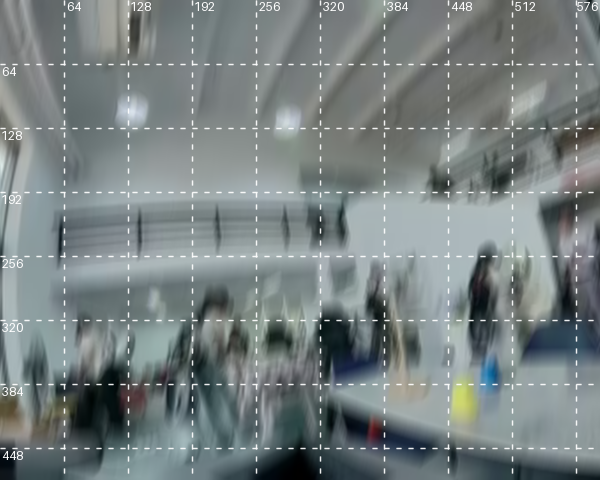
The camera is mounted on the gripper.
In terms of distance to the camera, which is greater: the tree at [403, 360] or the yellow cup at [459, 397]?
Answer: The tree lies farther out.
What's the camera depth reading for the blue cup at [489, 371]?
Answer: Estimated at 0.64 m.
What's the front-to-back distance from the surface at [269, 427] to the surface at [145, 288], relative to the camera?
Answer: Roughly 3.38 m.
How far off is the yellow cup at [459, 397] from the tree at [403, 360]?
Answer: They're about 0.33 m apart.
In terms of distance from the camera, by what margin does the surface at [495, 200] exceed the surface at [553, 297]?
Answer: 0.92 m farther.
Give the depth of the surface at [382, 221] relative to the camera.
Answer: I'd estimate 5.32 m.
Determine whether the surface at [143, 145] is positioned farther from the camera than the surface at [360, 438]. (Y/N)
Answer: Y
